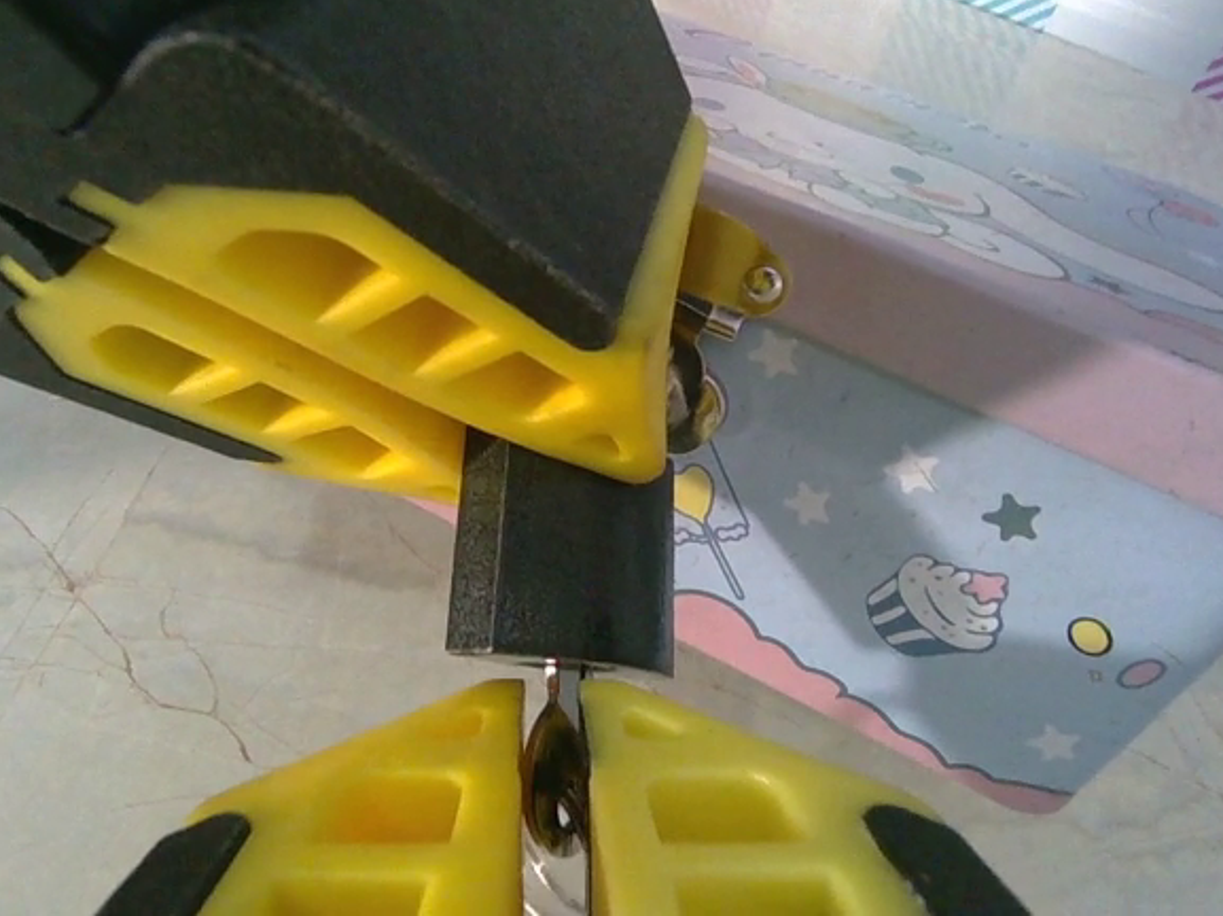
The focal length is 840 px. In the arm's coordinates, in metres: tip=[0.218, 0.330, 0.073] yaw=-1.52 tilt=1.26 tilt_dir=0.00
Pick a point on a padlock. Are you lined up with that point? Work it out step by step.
Padlock: at (560, 554)
Where the gripper would land if lowered straight down: (554, 724)
Offset right in the image ≈ -0.001 m
Offset up in the image ≈ 0.011 m
Image right, in the arm's axes = (cos(yaw), sin(yaw)) = (cos(-1.52), sin(-1.52)) = (0.051, -0.999)
Image up, in the arm's axes = (-sin(yaw), cos(yaw)) = (0.999, 0.051)
Move = offset right × image right + offset up × image up = -0.001 × (0.051, -0.999) + 0.011 × (0.999, 0.051) = (0.011, 0.002) m
Target = tip + move = (0.218, 0.330) + (0.011, 0.002) = (0.229, 0.332) m
Distance to move = √(0.011² + 0.002²) = 0.011 m
Lined up (within 0.02 m)? 0.011 < 0.02, so yes
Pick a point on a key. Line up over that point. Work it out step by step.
Key: at (550, 774)
Where the gripper would land if lowered straight down: (554, 724)
Offset right in the image ≈ 0.000 m
Offset up in the image ≈ -0.007 m
Image right, in the arm's axes = (cos(yaw), sin(yaw)) = (cos(-1.52), sin(-1.52)) = (0.051, -0.999)
Image up, in the arm's axes = (-sin(yaw), cos(yaw)) = (0.999, 0.051)
Move = offset right × image right + offset up × image up = 0.000 × (0.051, -0.999) + (-0.007) × (0.999, 0.051) = (-0.007, 0.000) m
Target = tip + move = (0.218, 0.330) + (-0.007, 0.000) = (0.211, 0.330) m
Distance to move = √((-0.007)² + 0.000²) = 0.007 m
Already lined up (within 0.02 m)? 0.007 < 0.02, so yes
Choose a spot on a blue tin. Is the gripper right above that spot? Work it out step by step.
Blue tin: at (976, 514)
Where the gripper would land if lowered straight down: (554, 724)
Offset right in the image ≈ 0.058 m
Offset up in the image ≈ 0.029 m
Image right, in the arm's axes = (cos(yaw), sin(yaw)) = (cos(-1.52), sin(-1.52)) = (0.051, -0.999)
Image up, in the arm's axes = (-sin(yaw), cos(yaw)) = (0.999, 0.051)
Move = offset right × image right + offset up × image up = 0.058 × (0.051, -0.999) + 0.029 × (0.999, 0.051) = (0.032, -0.056) m
Target = tip + move = (0.218, 0.330) + (0.032, -0.056) = (0.250, 0.274) m
Distance to move = √(0.032² + (-0.056)²) = 0.064 m
Lined up (within 0.02 m)? 0.064 ≥ 0.02, so no
